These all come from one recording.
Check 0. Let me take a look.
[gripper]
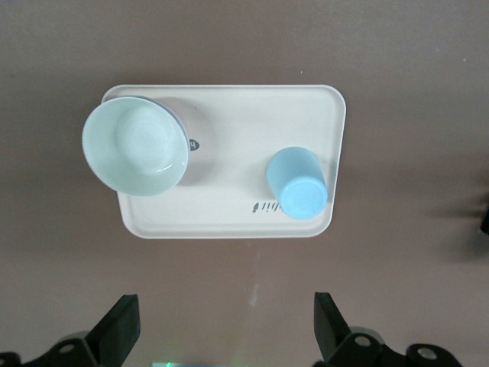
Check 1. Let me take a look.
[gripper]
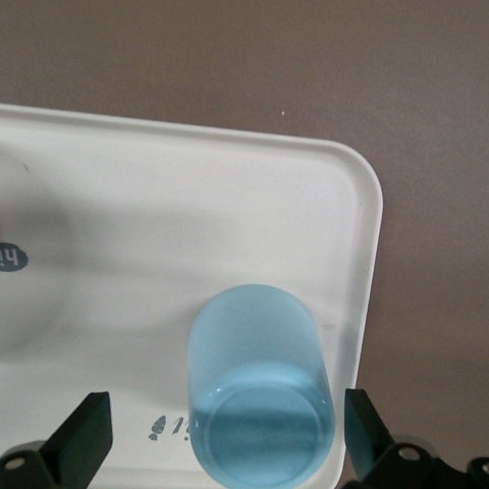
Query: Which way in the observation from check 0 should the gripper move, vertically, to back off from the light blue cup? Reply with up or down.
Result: Down
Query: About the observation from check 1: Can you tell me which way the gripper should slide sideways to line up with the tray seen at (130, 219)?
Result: Left
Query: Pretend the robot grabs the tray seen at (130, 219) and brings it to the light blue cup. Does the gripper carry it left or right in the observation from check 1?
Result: Right
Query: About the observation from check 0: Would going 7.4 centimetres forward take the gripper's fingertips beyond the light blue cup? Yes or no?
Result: No
